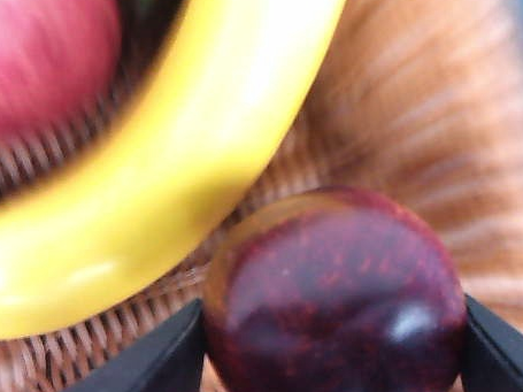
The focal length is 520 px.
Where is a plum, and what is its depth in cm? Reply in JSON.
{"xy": [336, 324], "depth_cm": 9.3}
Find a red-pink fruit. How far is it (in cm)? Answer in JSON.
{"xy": [25, 18], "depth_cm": 12.2}
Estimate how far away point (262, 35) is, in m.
0.136
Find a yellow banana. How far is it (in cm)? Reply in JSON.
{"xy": [176, 139], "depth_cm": 14.0}
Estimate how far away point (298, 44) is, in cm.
14.0
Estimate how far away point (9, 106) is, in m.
0.131
